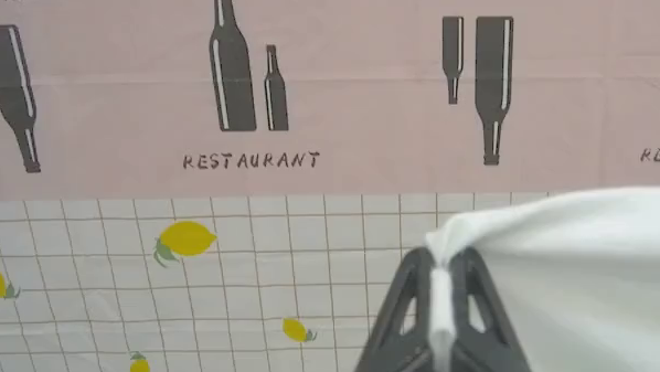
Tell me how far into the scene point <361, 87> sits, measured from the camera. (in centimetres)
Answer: 61.6 cm.
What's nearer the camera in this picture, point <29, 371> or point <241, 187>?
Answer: Point <241, 187>.
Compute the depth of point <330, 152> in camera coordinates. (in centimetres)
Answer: 64.0 cm.
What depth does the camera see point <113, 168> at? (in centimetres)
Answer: 67.6 cm.
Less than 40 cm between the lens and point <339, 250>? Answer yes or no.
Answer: No.
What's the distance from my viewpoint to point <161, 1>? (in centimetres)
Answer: 62.0 cm.
